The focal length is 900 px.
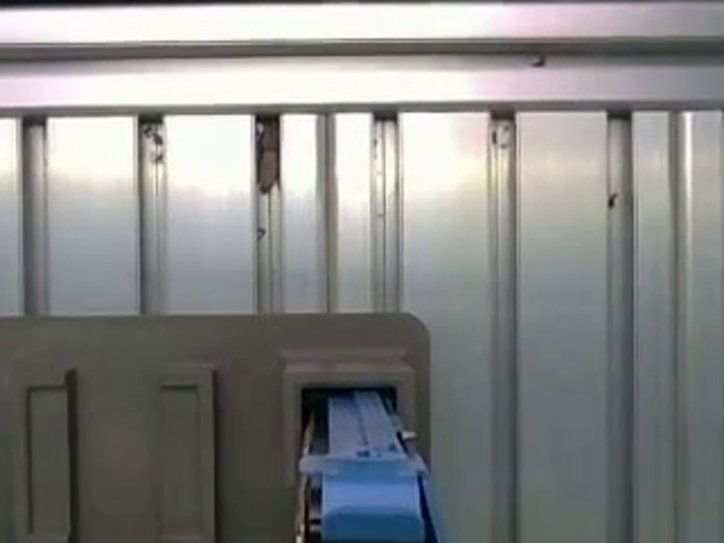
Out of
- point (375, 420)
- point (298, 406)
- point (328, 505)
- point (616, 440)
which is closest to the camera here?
point (328, 505)

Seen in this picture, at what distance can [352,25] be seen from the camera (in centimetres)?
30.4

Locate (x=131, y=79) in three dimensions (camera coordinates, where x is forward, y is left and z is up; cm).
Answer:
(30.3, 7.9, 6.5)

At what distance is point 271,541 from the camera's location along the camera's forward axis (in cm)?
29.5

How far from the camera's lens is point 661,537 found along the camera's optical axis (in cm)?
31.3

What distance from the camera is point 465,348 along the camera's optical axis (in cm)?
30.9

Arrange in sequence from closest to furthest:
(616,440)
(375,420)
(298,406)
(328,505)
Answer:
(328,505) < (375,420) < (298,406) < (616,440)

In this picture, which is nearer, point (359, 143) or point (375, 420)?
point (375, 420)

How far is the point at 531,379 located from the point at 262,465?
96 mm

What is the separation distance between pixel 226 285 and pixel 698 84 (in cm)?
17.5

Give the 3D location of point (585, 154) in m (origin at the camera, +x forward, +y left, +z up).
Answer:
(0.311, -0.076, 0.040)

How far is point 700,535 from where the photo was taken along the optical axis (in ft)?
1.029

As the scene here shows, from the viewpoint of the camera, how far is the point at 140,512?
0.294 metres

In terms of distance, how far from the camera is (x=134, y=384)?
0.293 metres

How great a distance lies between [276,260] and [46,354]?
0.083 m

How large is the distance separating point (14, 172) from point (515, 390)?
0.614 feet

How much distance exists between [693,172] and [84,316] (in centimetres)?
21.3

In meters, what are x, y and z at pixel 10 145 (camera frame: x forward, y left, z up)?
(0.300, 0.120, 0.043)

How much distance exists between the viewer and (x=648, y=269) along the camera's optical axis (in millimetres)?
312

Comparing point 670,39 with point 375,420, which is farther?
point 670,39

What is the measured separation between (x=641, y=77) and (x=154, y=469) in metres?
0.211

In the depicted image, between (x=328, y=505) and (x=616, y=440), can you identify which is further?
(x=616, y=440)

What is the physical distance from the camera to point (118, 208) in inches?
11.89
